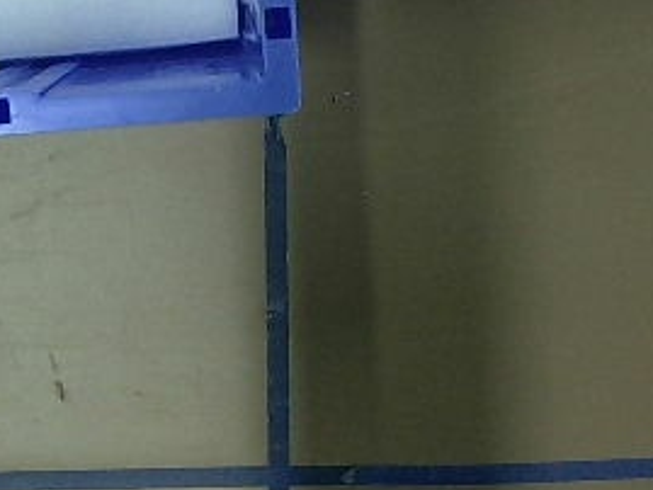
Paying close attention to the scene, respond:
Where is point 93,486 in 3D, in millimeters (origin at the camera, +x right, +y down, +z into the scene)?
(-111, 116, 538)

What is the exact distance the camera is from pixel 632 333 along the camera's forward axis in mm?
545

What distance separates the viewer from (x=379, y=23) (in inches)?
19.66

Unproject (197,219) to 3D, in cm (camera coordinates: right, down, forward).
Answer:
(-5.9, -1.1, 51.2)

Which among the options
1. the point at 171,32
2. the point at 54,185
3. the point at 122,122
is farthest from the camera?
the point at 54,185

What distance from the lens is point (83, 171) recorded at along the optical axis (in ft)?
1.644

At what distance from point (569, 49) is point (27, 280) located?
26.6 centimetres

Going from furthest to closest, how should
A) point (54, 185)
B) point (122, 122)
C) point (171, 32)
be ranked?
1. point (54, 185)
2. point (171, 32)
3. point (122, 122)

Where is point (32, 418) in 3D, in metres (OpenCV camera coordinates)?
(-0.139, 0.083, 0.526)

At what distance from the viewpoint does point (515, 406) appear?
54.8 cm

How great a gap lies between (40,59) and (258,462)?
0.712ft

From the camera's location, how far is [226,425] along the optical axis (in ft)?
1.760

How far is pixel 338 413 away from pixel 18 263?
16.6 centimetres

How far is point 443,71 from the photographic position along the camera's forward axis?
507 mm

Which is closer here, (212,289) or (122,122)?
(122,122)

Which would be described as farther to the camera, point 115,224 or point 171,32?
point 115,224

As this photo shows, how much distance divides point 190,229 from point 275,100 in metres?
0.159

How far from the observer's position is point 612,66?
51.4cm

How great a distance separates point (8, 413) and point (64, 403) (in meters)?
0.027

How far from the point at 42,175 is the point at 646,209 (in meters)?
0.274

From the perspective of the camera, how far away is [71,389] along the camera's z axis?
1.722ft

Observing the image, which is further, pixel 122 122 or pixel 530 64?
pixel 530 64

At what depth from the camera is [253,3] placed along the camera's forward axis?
15.08 inches
